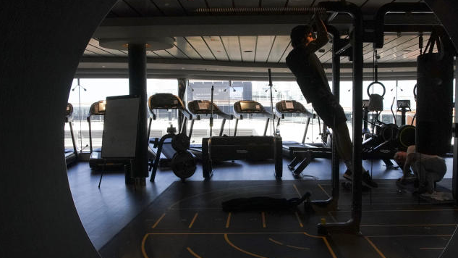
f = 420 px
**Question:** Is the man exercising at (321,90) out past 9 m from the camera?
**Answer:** No

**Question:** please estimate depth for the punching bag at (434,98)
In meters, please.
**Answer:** 4.05 m

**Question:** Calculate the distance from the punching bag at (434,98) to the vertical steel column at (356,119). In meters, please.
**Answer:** 0.77 m

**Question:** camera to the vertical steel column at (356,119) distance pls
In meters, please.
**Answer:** 4.31 m

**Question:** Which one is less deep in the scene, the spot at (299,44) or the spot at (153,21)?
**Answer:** The spot at (299,44)

